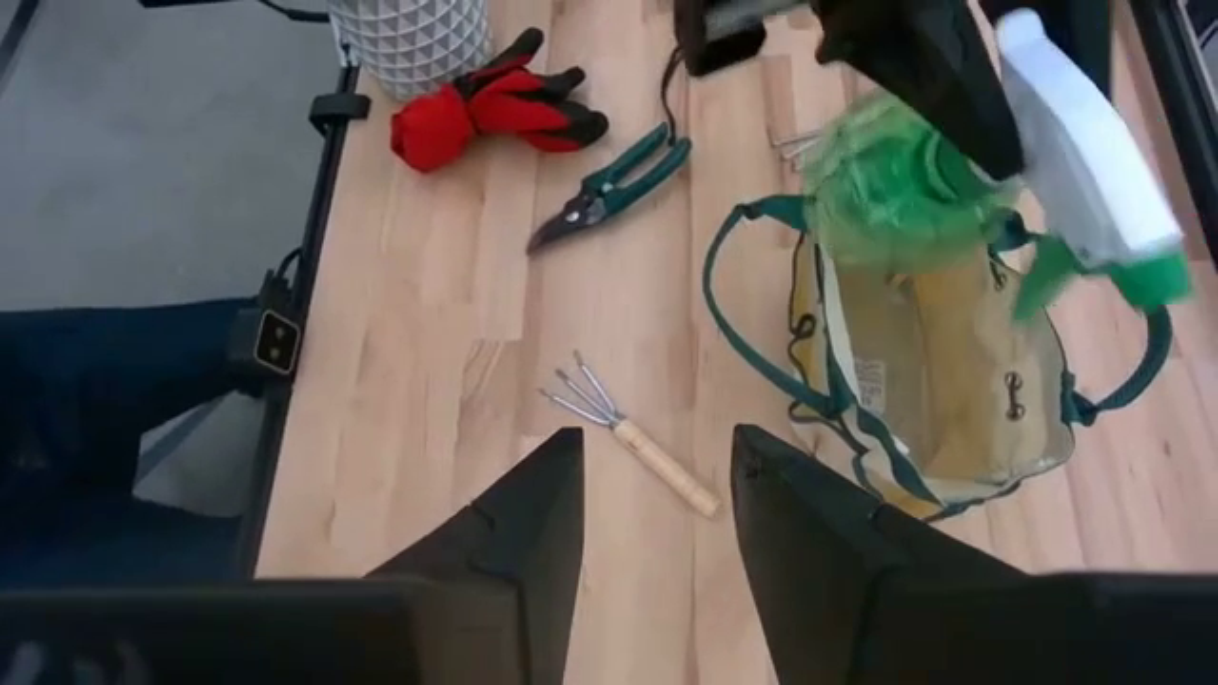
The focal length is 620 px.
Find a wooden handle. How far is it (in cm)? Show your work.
Position in the image: (705, 501)
Endpoints: (617, 425), (716, 511)
Apparent size = sqrt((716 - 617)**2 + (511 - 425)**2) = 131 px
Actual size ~ 9.4 cm
Distance = focal length * actual size / apparent size = 620 * 9.4 / 131 = 44.5 cm
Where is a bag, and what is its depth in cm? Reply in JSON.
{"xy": [941, 408], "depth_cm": 42.4}
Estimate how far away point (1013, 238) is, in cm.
33.3
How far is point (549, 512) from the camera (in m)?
0.070
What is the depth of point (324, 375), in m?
0.521
